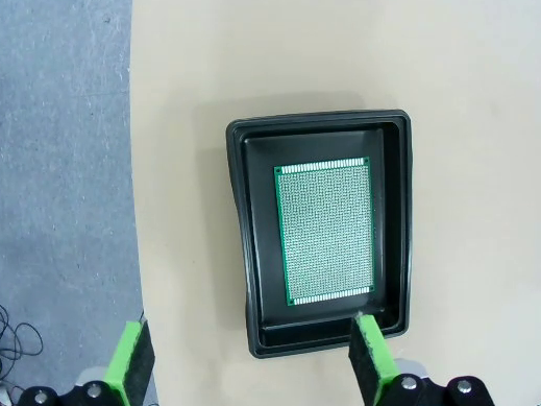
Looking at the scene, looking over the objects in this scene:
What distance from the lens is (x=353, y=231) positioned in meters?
0.311

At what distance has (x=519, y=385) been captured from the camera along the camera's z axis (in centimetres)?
38.7

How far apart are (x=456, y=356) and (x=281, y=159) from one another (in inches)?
11.42

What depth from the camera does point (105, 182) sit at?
1.112m

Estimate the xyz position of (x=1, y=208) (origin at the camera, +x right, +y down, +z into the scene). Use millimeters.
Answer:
(-934, 14, 1071)

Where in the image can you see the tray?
[248,248]

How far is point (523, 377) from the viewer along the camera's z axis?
1.263ft

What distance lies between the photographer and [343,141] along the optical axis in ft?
0.966

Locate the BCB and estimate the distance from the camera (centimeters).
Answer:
(324, 231), 30.7 centimeters

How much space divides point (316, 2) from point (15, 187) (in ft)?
3.956

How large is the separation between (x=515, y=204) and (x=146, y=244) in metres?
0.361

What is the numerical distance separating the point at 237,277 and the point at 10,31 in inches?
49.67

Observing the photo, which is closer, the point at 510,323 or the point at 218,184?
the point at 218,184

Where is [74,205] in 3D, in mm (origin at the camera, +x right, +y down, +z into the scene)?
(-638, 5, 1111)

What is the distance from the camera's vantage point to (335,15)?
0.922 feet

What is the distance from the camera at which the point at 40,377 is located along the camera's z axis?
1208 mm

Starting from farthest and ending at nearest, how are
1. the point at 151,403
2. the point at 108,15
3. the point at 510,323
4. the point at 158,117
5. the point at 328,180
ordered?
the point at 151,403 → the point at 108,15 → the point at 510,323 → the point at 328,180 → the point at 158,117

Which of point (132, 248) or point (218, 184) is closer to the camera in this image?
point (218, 184)

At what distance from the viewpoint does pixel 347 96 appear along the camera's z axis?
0.294 meters
